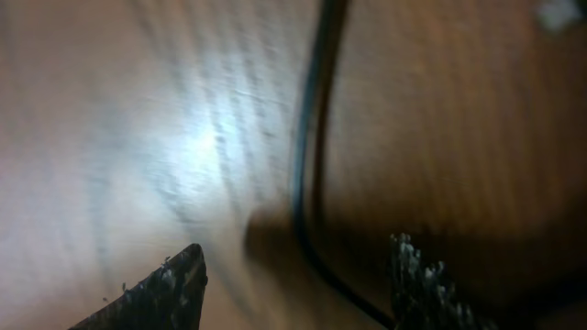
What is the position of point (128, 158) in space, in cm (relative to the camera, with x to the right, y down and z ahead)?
(-6.4, -0.2, 11.8)

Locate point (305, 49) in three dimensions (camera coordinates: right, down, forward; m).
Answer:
(0.005, -0.035, 0.091)

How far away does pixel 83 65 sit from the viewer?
11.5 centimetres

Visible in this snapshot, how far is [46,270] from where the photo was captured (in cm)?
14.5

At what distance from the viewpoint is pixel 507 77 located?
0.259 ft

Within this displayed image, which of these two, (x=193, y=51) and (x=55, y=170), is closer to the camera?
(x=193, y=51)

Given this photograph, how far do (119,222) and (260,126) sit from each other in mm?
77

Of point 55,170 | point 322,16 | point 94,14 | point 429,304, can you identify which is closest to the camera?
point 429,304

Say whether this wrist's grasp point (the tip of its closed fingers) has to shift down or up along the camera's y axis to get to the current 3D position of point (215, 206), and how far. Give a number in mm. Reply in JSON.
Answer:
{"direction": "up", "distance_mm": 19}

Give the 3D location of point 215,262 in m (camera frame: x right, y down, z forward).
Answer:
(-0.030, 0.039, 0.116)

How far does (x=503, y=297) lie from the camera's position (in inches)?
3.53

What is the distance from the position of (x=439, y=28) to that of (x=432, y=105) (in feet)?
0.07

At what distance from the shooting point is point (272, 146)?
10.0 cm

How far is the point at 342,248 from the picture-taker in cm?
10.1

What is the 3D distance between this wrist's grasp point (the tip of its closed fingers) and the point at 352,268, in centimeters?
2.2

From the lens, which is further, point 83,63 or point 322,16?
point 83,63

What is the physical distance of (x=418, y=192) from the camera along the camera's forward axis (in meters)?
0.09

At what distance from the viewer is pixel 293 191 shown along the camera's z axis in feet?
0.33

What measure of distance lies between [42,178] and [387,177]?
0.15 metres

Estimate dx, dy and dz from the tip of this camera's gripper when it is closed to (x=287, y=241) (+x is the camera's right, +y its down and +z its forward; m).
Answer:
(-0.001, -0.007, 0.011)

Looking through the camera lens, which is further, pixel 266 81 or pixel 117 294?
pixel 117 294

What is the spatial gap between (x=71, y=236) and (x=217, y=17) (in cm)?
11.8

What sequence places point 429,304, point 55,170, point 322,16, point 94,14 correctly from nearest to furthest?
point 429,304 < point 322,16 < point 94,14 < point 55,170

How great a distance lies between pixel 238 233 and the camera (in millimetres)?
111

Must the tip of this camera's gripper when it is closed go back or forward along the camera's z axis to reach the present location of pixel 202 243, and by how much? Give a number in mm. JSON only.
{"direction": "forward", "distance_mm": 21}

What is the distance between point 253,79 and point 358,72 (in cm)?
3.4

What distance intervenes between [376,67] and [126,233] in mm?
118
